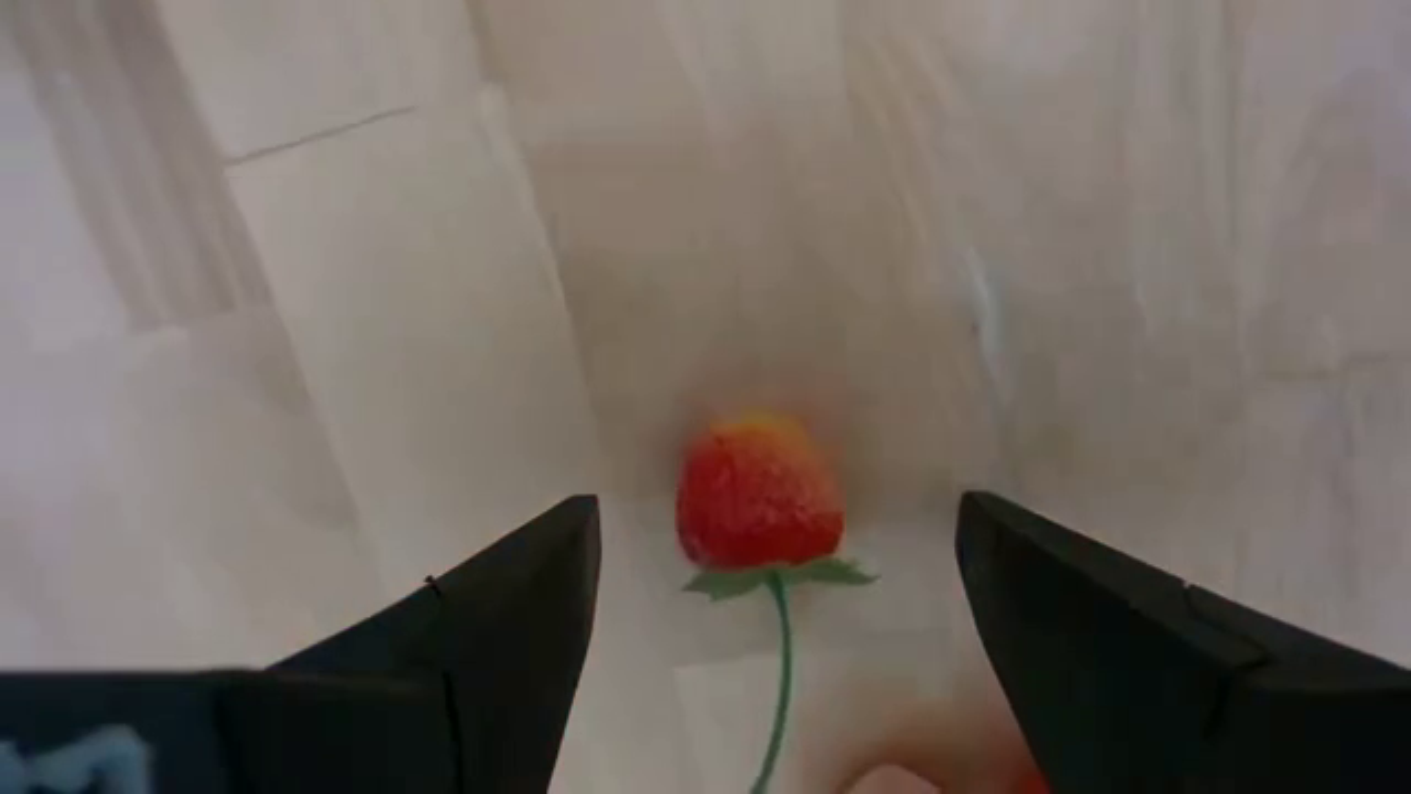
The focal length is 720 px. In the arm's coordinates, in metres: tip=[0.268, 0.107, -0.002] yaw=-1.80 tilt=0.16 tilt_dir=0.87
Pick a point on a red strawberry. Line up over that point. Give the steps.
Red strawberry: at (759, 497)
Where the gripper would land: (777, 521)
Gap right in the image ≈ -0.002 m
Gap up in the image ≈ 0.008 m
Image right, in the arm's axes = (cos(yaw), sin(yaw)) = (cos(-1.80), sin(-1.80)) = (-0.227, -0.974)
Image up, in the arm's axes = (-sin(yaw), cos(yaw)) = (0.974, -0.227)
Move = gap right * image right + gap up * image up = -0.002 * (-0.227, -0.974) + 0.008 * (0.974, -0.227) = (0.008, 0.000) m
New position = tip + move = (0.268, 0.107) + (0.008, 0.000) = (0.276, 0.107) m
Distance to move = sqrt(0.008^2 + 0.000^2) = 0.008 m
Lined up to begin with (within 0.02 m)? 0.008 < 0.02, so yes
